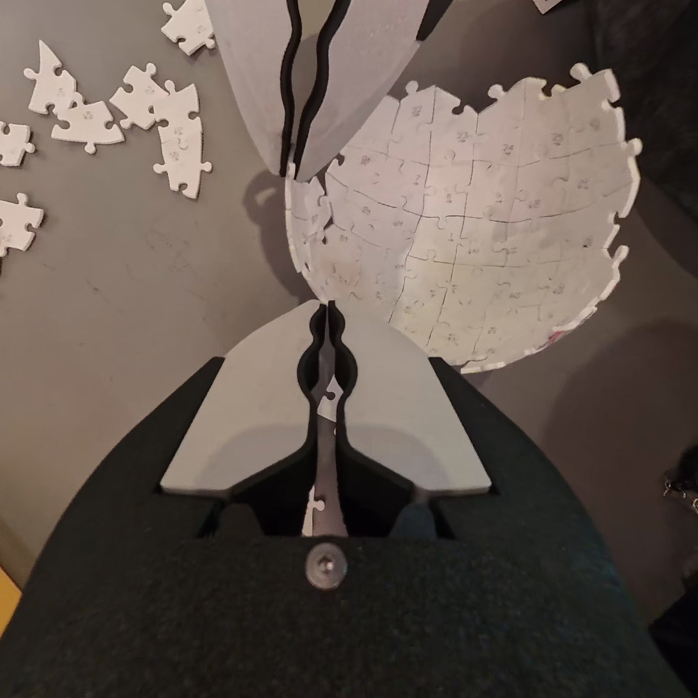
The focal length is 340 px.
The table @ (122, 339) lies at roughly 0.20 meters from the camera.
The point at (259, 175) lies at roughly 0.20 meters from the camera.
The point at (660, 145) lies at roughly 0.21 meters from the camera.
